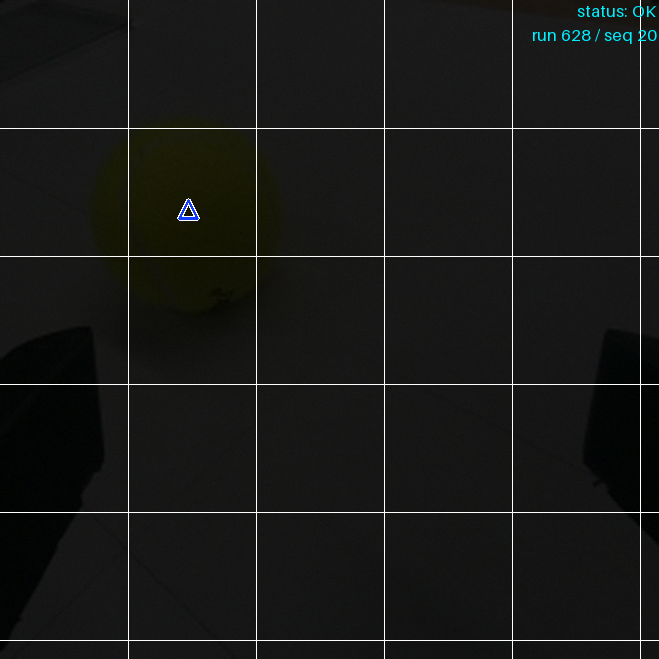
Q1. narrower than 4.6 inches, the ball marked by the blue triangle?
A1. yes

